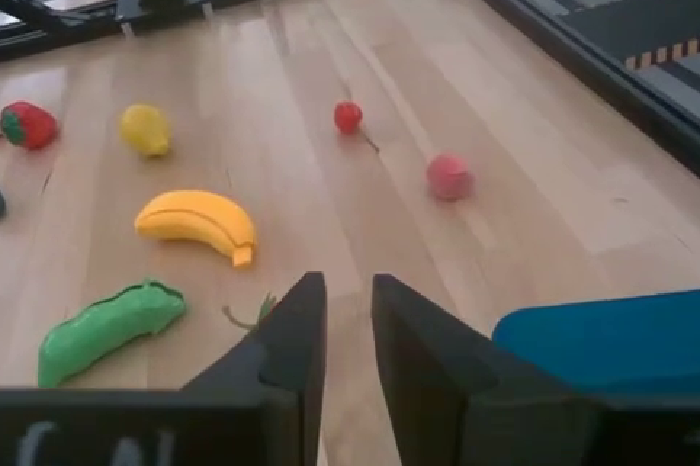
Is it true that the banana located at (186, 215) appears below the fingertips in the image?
no
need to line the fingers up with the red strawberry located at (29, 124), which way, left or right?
left
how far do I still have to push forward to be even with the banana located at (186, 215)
214 millimetres
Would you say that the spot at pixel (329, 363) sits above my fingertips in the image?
no
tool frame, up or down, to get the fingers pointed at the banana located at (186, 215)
down
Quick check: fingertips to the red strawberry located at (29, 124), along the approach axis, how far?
354 millimetres
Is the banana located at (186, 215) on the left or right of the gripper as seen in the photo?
left
